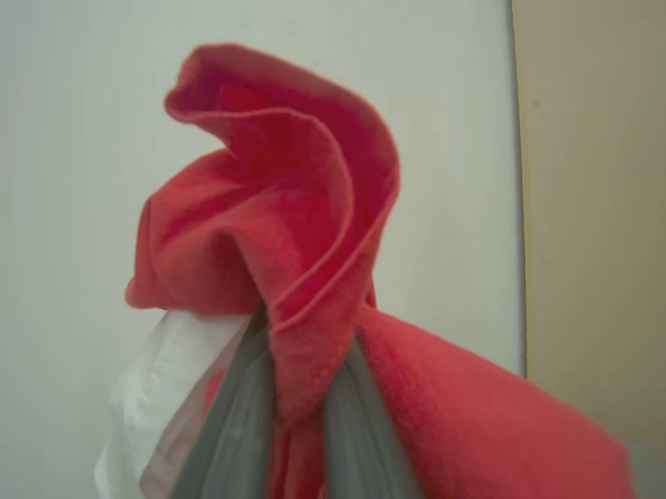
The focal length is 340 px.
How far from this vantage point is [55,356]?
14.33 inches

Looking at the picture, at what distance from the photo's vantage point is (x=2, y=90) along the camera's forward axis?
31.1 cm

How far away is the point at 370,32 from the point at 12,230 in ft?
1.818

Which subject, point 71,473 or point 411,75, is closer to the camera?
point 71,473

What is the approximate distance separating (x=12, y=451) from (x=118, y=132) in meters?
0.382

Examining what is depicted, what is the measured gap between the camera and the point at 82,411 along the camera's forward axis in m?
0.385

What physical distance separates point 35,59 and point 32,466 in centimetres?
45.3

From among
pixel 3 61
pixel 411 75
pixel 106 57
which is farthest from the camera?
pixel 411 75

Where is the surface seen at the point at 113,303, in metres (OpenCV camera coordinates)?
(-0.270, 0.067, 0.399)

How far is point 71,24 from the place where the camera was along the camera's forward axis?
338 mm

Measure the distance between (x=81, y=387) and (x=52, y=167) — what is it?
0.259 metres

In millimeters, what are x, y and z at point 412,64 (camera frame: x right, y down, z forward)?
(136, -319, 591)

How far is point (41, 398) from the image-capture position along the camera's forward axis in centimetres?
35.8

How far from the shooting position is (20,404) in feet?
1.132

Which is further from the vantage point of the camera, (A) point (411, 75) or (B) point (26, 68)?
(A) point (411, 75)

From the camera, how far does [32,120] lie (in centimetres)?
33.1

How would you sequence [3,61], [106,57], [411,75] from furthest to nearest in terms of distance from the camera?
[411,75] → [106,57] → [3,61]

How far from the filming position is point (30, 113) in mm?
329

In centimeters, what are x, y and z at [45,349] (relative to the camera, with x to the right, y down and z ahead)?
(-32.6, 11.4, 35.7)

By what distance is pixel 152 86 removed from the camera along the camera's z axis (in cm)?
39.8

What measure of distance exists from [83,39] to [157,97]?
0.301ft

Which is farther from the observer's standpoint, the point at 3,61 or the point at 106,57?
the point at 106,57

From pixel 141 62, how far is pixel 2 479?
1.654ft
